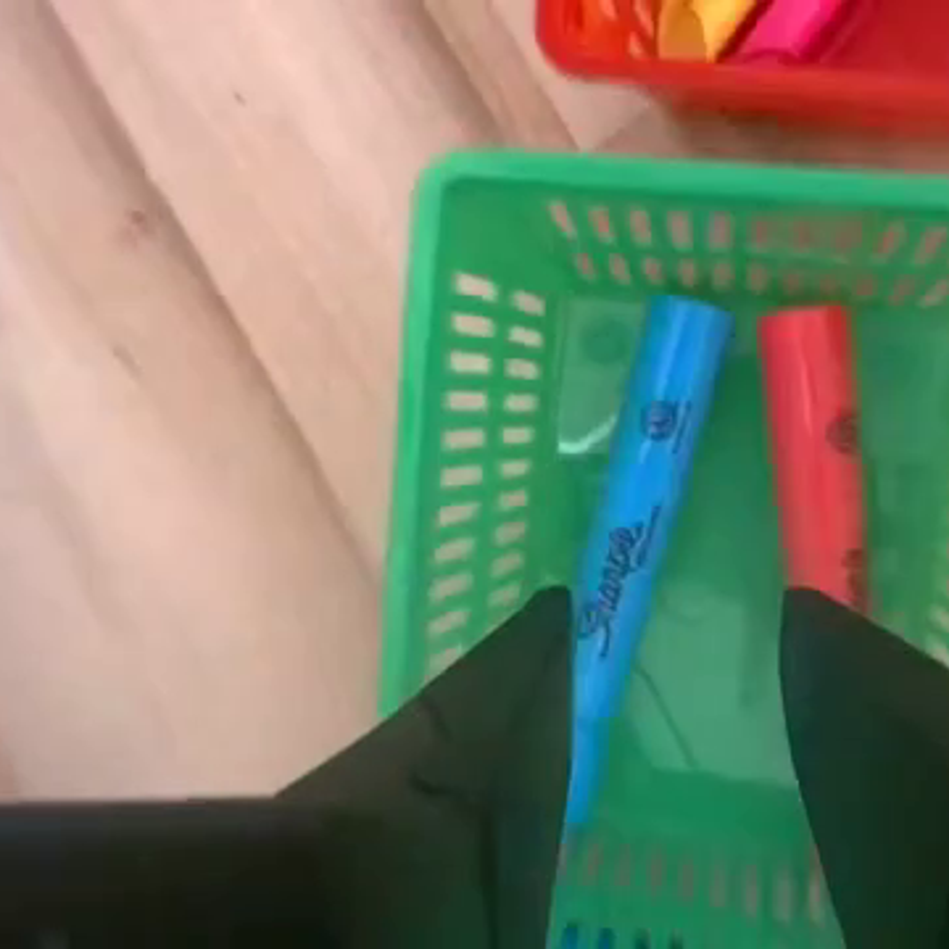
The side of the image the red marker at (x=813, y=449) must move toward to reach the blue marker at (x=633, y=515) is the left.
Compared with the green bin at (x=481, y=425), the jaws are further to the right in the image.
